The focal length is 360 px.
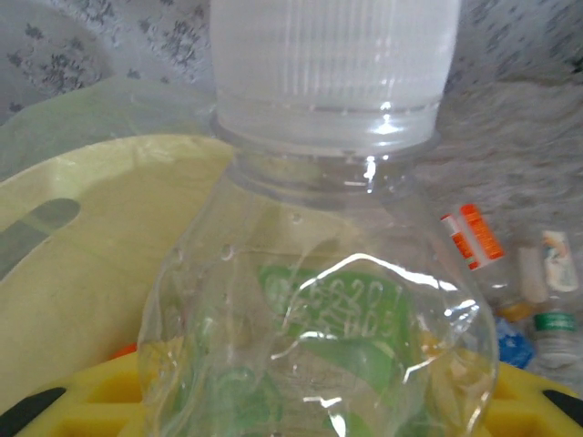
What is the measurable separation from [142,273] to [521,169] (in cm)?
56.1

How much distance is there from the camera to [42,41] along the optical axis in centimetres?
31.2

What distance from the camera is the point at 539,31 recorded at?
577mm

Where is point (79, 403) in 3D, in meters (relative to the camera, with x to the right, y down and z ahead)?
(-0.036, 0.031, 0.059)

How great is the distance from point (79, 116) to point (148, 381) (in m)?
0.20

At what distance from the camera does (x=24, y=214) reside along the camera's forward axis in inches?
8.28

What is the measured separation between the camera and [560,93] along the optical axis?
2.063 ft

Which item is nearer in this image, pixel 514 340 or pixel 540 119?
pixel 514 340

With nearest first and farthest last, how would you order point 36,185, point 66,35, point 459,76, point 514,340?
point 36,185
point 66,35
point 514,340
point 459,76

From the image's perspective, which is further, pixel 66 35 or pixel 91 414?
pixel 66 35

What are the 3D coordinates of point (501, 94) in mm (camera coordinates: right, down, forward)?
(366, -222, 630)

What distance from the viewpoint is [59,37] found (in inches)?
12.43

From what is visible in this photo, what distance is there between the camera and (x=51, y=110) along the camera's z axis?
0.21 m

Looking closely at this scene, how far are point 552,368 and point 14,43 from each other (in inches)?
25.81

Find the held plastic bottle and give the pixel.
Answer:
[319, 300]

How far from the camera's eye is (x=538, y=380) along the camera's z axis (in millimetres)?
64

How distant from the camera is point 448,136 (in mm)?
590

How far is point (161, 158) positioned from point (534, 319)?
454 mm
